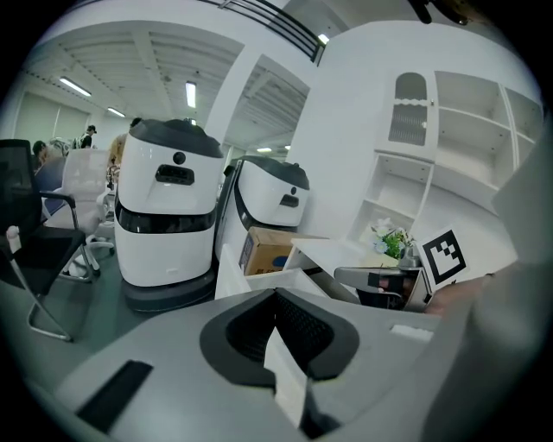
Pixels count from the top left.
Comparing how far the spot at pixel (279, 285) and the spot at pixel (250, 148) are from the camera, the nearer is the spot at pixel (279, 285).
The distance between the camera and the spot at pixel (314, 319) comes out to 6 cm.
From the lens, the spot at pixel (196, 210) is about 59 cm away.
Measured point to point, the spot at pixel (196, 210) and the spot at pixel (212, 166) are 23 cm apart.
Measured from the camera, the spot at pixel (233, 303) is 8 cm away.
